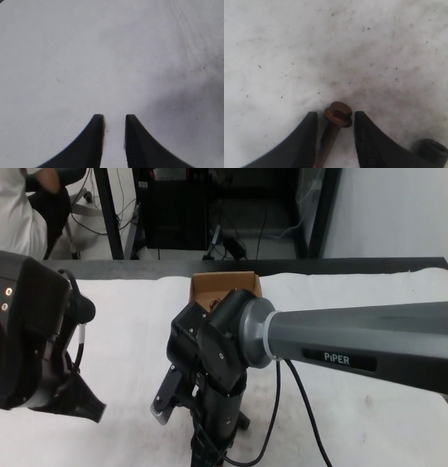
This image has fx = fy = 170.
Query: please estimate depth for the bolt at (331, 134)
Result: Roughly 0.119 m.
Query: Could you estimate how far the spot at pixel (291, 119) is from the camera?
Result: Maybe 0.124 m.
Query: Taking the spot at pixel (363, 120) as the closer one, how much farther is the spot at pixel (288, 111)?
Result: That's about 0.023 m.
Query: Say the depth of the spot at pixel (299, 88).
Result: The camera is 0.119 m from the spot at pixel (299, 88).
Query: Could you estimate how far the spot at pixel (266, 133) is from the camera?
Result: I'd estimate 0.125 m.
